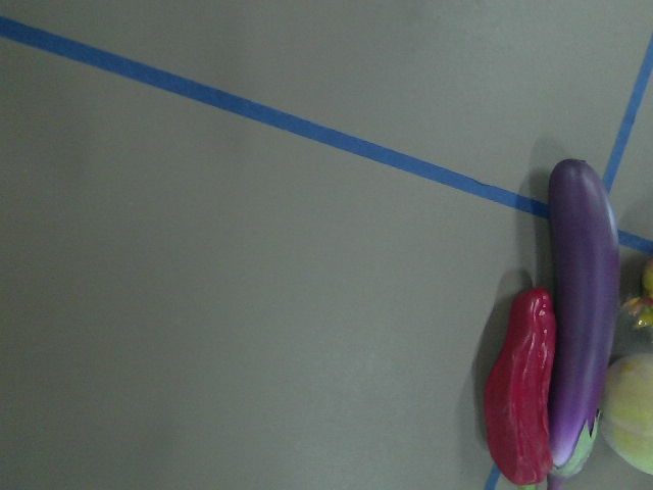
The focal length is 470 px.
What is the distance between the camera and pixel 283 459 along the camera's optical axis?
322 millimetres

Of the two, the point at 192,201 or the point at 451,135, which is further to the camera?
the point at 451,135

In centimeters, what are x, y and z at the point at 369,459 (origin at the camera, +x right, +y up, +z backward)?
(3.1, -15.1, -33.7)

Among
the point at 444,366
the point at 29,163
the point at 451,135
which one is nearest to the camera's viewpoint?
the point at 29,163

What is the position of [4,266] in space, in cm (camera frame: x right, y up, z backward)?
(-18.1, -1.1, -26.5)

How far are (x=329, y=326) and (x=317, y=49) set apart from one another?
0.17 m

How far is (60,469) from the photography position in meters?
0.29

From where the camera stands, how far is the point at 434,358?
1.097 feet

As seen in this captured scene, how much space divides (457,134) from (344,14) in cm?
10.2

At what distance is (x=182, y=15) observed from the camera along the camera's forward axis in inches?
10.30

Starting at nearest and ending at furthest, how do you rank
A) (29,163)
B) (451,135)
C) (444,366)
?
(29,163) < (451,135) < (444,366)

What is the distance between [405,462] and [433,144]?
0.23 m

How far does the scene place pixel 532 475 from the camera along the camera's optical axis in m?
0.33

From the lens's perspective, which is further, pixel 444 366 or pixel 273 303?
pixel 444 366

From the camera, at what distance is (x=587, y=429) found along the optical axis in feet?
1.08

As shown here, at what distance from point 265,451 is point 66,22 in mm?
283

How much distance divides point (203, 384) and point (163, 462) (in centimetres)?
5.8

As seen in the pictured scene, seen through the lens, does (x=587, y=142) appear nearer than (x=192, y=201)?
No

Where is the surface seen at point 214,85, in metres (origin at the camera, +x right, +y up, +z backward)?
(-0.064, 0.093, -0.271)

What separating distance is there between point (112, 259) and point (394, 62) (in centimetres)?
20.6

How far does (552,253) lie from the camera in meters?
0.34

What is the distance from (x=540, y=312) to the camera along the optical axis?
32.0cm

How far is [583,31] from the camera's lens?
1.031 feet
